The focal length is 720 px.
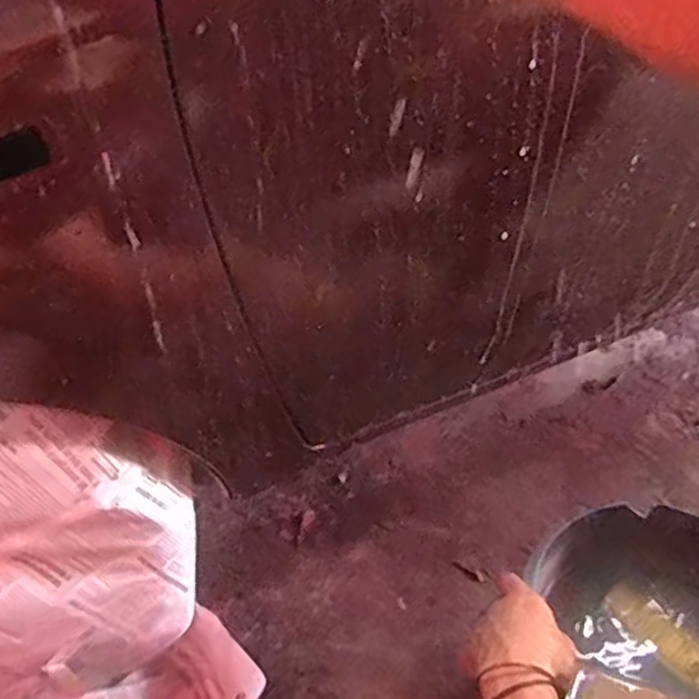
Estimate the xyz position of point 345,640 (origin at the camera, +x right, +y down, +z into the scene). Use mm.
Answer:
(-4, 351, 875)

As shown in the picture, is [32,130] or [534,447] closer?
[32,130]

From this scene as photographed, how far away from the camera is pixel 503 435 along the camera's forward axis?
1104 millimetres

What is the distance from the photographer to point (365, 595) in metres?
0.916

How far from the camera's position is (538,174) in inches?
22.47

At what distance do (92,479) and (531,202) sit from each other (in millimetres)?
423

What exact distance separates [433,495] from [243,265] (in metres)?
0.610

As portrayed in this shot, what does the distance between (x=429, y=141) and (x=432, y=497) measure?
622mm

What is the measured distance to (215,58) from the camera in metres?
0.408

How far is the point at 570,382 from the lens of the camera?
1170mm

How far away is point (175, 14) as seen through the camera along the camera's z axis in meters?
0.385

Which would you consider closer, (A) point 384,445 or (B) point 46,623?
(B) point 46,623

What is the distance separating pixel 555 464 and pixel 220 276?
0.709 meters

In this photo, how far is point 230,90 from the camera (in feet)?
1.383

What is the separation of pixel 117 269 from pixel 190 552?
0.385 meters

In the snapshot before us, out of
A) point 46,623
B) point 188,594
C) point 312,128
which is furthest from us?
point 188,594

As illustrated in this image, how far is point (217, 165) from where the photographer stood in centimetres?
44.7

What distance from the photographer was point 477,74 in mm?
485

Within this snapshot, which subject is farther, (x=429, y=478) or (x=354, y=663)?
(x=429, y=478)

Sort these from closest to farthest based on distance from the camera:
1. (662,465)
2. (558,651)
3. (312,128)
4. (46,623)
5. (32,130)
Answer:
(32,130) → (312,128) → (558,651) → (46,623) → (662,465)

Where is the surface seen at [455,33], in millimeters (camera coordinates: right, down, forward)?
(68, -202, 458)

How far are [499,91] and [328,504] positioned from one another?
2.207 feet

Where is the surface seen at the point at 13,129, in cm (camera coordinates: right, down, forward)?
(-17.9, -11.8, 38.4)
